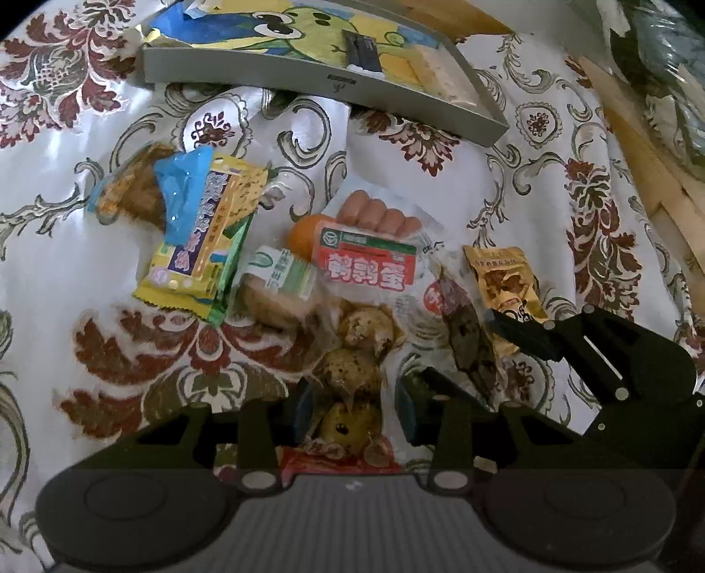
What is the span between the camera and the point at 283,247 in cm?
22.0

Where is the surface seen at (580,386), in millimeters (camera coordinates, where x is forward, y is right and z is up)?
(232, 199, -71)

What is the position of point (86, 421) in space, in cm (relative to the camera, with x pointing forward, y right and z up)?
(10.9, -12.8, -5.5)

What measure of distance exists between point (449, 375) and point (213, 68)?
289mm

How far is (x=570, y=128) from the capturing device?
0.28m

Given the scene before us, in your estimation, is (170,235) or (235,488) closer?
(235,488)

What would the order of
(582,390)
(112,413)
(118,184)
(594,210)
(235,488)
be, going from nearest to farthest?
(235,488) → (112,413) → (118,184) → (582,390) → (594,210)

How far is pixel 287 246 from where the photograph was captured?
0.726ft

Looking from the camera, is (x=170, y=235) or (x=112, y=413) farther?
(x=170, y=235)

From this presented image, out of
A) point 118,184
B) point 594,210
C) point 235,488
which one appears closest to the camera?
point 235,488

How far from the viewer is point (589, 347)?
0.456 feet

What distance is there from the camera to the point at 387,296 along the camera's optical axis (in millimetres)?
192

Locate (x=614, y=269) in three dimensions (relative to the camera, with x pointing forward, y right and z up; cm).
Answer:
(26.0, 26.9, 3.8)

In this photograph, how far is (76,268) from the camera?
142 mm

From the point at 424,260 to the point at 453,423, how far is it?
140 mm

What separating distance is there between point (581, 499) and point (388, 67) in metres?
0.41

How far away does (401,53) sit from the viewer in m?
0.34

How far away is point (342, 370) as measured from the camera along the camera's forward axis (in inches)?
5.82

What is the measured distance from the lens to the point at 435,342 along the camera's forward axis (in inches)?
7.81

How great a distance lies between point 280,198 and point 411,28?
39.7cm

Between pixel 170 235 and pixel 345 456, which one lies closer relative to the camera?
pixel 345 456

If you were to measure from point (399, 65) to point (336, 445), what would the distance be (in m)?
0.40

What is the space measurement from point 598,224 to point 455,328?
0.21m
